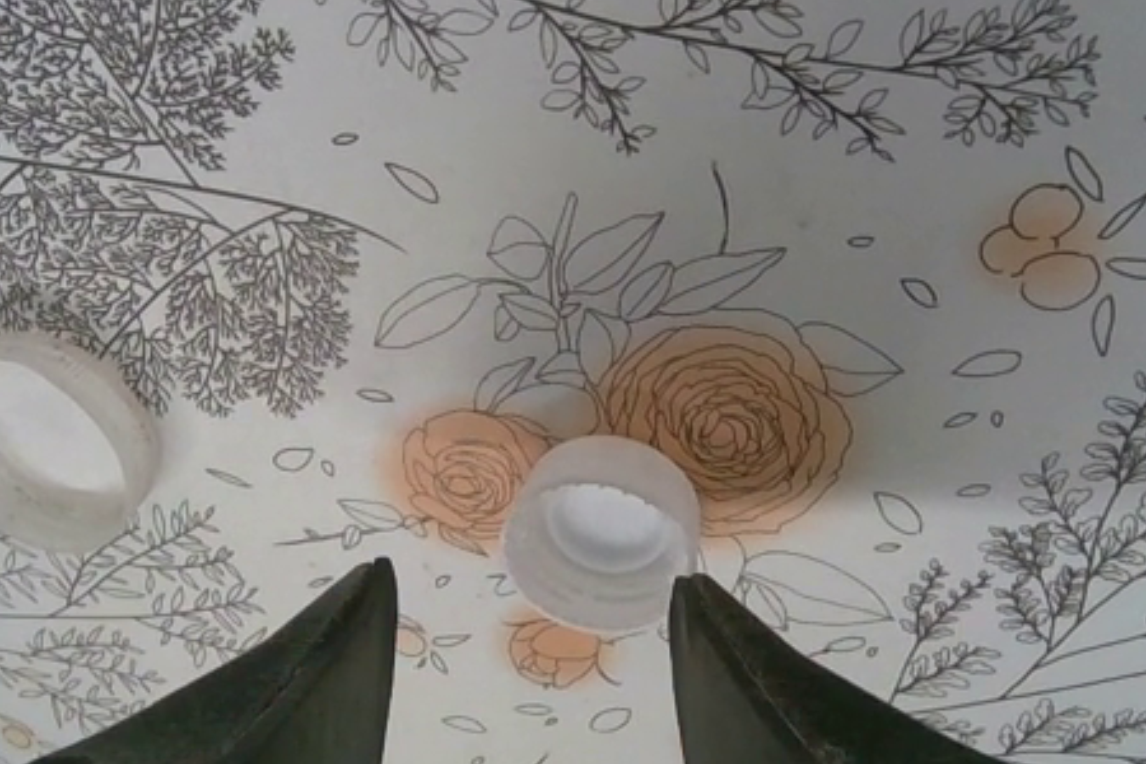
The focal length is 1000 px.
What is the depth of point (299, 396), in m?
0.17
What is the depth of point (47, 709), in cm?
23.6
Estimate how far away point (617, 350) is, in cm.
15.2
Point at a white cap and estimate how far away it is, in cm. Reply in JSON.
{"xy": [602, 533], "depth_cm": 15.8}
